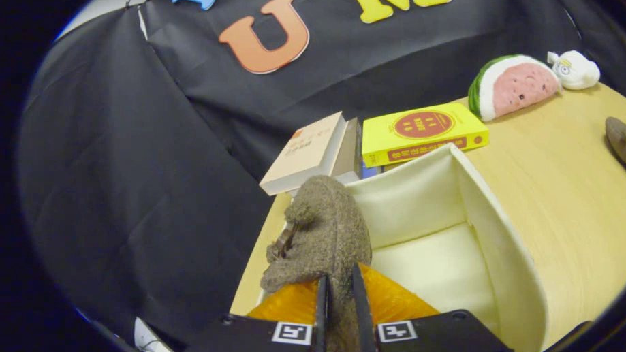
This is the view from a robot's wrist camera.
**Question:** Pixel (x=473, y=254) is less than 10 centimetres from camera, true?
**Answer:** No.

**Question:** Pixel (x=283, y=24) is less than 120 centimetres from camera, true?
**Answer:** Yes.

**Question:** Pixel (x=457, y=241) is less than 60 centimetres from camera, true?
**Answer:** Yes.

